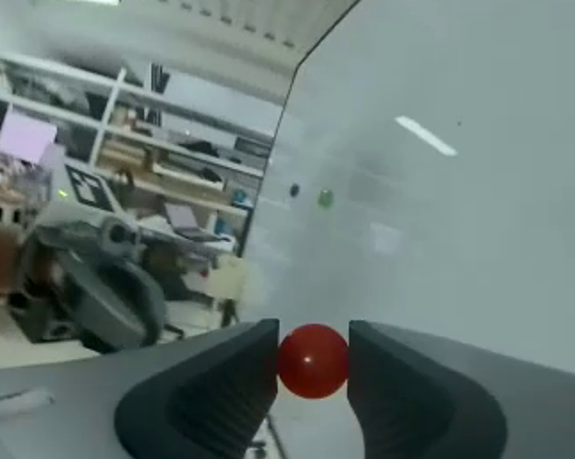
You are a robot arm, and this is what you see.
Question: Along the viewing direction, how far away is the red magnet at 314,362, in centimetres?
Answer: Around 11.2 cm

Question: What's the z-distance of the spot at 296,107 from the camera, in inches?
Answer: Around 29.2 in

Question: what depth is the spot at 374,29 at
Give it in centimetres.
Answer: Around 38.1 cm

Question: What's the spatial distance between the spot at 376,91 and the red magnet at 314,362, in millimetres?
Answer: Around 360 mm

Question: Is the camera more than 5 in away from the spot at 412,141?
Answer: Yep

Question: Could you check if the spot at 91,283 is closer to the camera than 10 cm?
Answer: Nope

